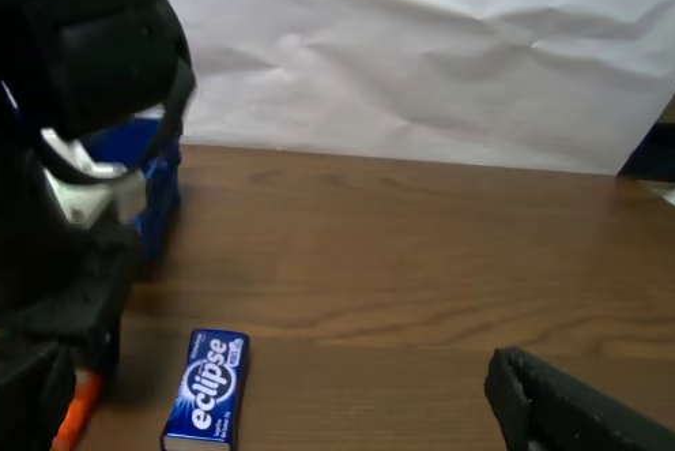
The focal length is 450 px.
the blue mint box at [200, 429] L-R distance from jaws (cm; count right as positive): -4.5
in-hand camera vertical offset from the tool axis to the blue mint box at [200, 429] (cm; count up as positive): -13.6
the blue mint box at [200, 429] distance along gripper axis (cm): 7.5
